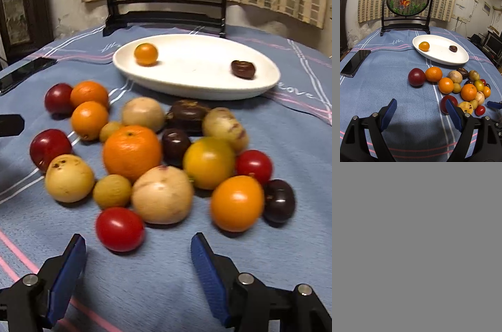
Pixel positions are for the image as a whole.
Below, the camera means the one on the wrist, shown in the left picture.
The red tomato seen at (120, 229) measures 2.9 centimetres across.
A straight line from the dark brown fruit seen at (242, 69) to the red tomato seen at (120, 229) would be 29.0 centimetres long.
